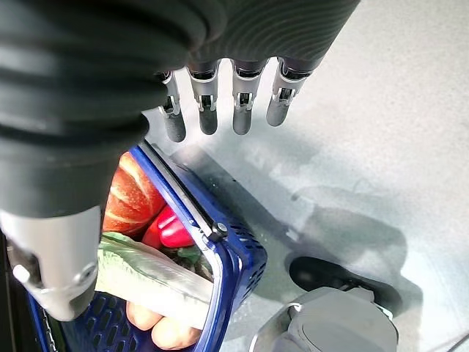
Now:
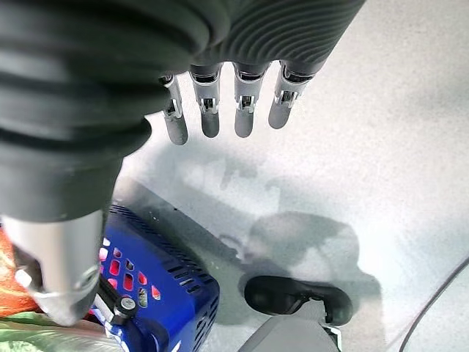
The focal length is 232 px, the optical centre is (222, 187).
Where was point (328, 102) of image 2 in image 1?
[417, 93]
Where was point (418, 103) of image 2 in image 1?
out of view
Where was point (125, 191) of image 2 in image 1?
[192, 157]
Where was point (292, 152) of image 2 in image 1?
[366, 142]
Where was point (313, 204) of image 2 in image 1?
[378, 197]
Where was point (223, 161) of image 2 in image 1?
[289, 142]
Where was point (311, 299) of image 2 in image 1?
[360, 287]
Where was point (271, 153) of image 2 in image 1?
[342, 140]
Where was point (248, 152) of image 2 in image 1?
[317, 136]
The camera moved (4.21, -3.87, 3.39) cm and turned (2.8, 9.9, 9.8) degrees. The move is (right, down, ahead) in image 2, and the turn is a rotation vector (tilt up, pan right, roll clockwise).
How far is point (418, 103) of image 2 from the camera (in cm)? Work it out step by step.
In image 1: out of view, so can't triangulate
Estimated depth ≈ 45.7 cm
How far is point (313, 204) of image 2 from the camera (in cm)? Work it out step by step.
In image 1: (378, 197)
Lens distortion: small
With the camera's turn undone = (378, 197) rotated by (-2.8, -9.9, -9.8) degrees = (326, 186)
Disparity in y = 186 - 204 = -18 px
Pixels from centre = 186 - 187 = -1 px
Depth = (focal length * move down - pixels from centre * move ahead) / disparity = (232 * (-3.87) - (-1) * 3.39) / (-18) = (-897.84 - (-3.39)) / (-18) = -894.45 / (-18) = 49.7 cm
